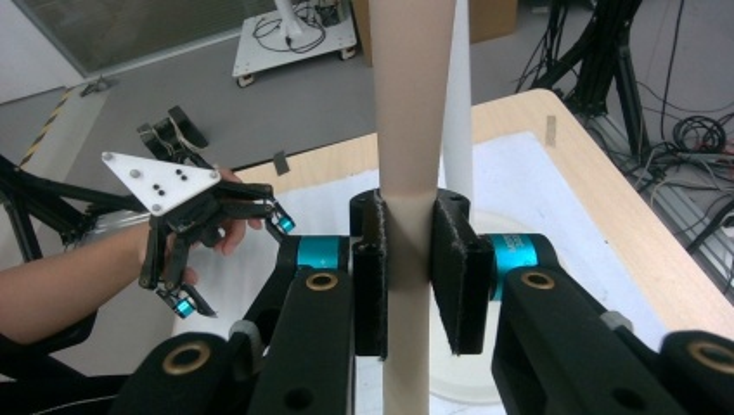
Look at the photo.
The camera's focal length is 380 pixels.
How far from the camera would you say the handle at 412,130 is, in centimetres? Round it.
About 8 centimetres.
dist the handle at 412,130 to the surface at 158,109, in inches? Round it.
About 102 inches.
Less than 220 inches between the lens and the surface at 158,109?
Yes.
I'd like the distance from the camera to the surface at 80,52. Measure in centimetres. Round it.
About 267 centimetres.
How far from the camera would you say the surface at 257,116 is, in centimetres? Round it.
About 199 centimetres.
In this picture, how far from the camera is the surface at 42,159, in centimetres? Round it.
About 220 centimetres.
